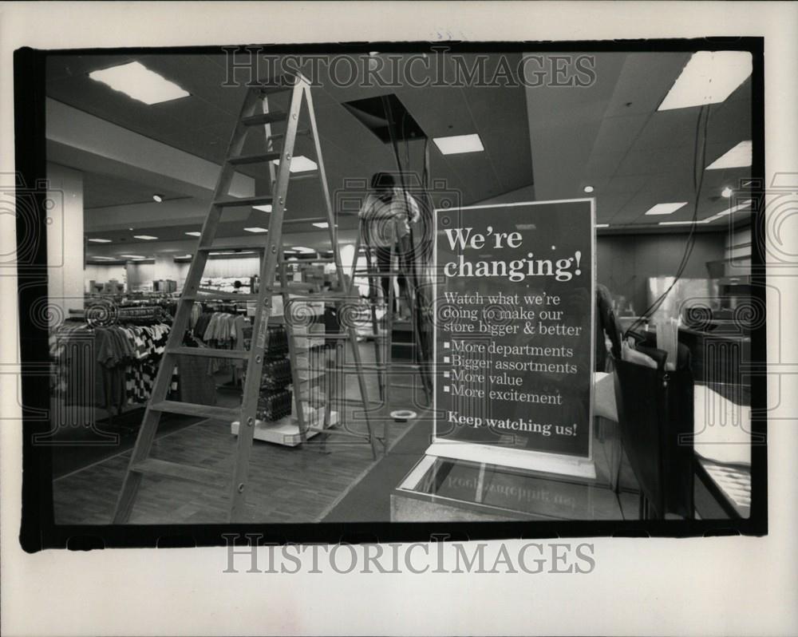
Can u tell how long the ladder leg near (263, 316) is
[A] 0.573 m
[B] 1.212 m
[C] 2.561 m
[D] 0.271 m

[C] 2.561 m

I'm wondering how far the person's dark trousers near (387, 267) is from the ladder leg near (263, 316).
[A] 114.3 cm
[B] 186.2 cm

[A] 114.3 cm

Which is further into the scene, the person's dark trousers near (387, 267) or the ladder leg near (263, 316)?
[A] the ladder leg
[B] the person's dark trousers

[B] the person's dark trousers

